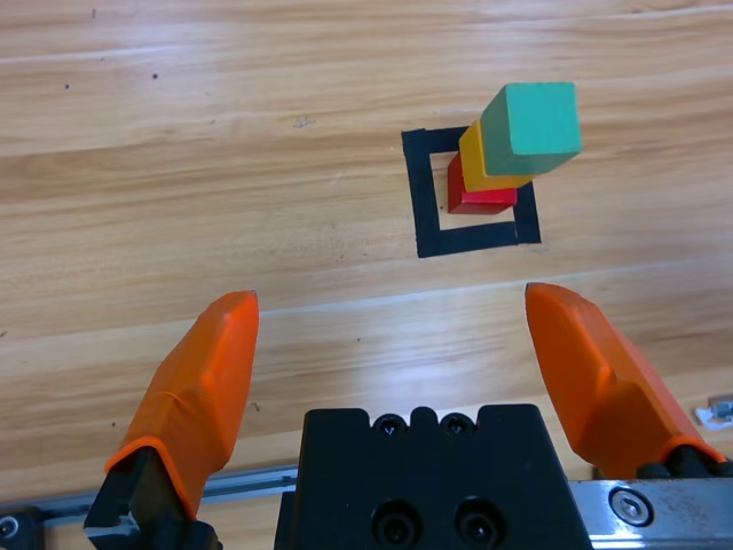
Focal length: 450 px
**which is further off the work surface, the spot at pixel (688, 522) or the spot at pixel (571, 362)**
spot at pixel (688, 522)

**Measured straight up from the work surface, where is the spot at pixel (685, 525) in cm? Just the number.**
28

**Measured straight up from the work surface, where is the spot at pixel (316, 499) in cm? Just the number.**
28

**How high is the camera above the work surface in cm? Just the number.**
35

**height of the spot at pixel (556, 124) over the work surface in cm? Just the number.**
12

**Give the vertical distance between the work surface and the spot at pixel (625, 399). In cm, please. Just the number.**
26

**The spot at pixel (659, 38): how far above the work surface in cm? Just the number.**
0

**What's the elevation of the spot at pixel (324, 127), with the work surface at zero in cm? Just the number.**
0

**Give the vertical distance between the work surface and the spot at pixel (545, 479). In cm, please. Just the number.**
28

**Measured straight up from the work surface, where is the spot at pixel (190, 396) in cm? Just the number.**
25

